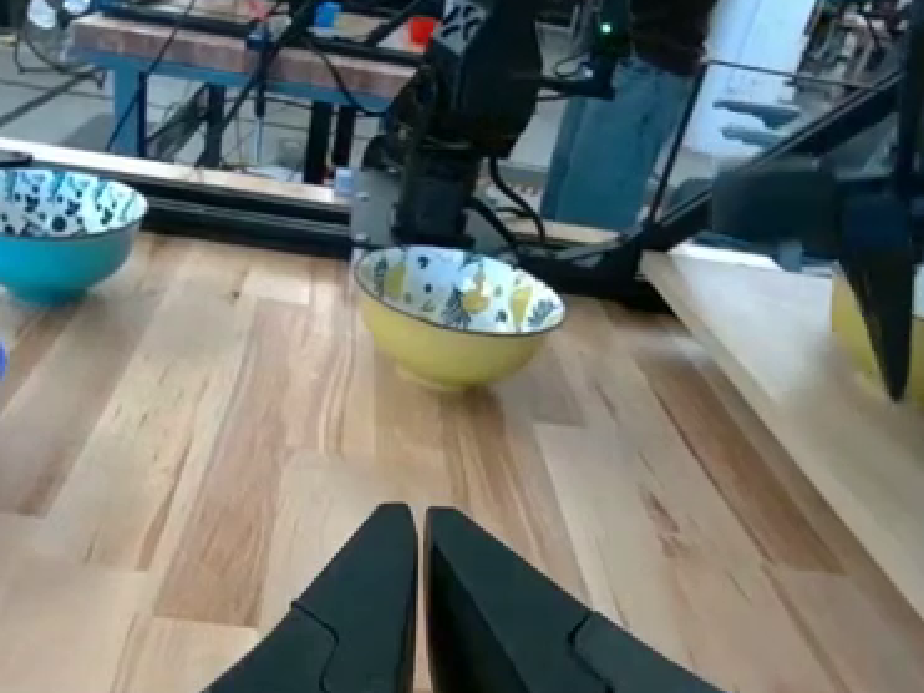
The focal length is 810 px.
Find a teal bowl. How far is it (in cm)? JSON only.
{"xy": [63, 253], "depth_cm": 44.4}
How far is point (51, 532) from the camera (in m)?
0.312
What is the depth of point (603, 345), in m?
0.551
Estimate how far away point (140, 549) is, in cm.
31.2
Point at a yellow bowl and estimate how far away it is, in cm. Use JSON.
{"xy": [484, 310], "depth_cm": 49.2}
